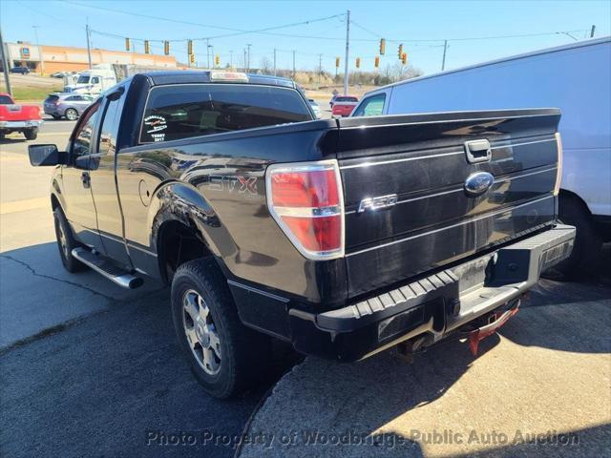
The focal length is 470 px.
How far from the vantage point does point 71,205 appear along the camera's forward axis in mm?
4965

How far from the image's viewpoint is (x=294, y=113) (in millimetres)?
4516

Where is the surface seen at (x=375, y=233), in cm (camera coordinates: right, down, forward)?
(32, 2, 212)

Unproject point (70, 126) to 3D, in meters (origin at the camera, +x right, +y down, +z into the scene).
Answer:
(-13.77, -6.00, 27.36)

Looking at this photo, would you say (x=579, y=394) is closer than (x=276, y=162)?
No

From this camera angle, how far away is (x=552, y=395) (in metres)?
2.83

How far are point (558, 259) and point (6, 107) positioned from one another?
21859 mm

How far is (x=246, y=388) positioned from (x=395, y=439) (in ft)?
2.97

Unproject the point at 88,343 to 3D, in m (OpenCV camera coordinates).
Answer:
(-1.77, 0.94, 3.82)

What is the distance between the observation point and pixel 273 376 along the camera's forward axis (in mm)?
3070

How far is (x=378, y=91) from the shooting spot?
6754 mm

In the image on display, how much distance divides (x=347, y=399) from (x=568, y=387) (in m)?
1.39

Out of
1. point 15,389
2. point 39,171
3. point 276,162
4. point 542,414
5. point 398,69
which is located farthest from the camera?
point 398,69

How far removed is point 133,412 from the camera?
2.88 meters

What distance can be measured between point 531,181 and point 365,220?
148 centimetres

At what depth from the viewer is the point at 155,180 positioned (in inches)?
123

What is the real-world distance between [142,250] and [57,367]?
1.05m

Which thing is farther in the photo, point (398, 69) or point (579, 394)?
point (398, 69)

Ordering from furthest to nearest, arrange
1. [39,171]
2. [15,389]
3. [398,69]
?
[398,69] > [39,171] > [15,389]

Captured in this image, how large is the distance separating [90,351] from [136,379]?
69cm

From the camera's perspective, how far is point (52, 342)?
3896 mm

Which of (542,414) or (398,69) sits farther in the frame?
(398,69)

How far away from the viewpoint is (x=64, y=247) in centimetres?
568
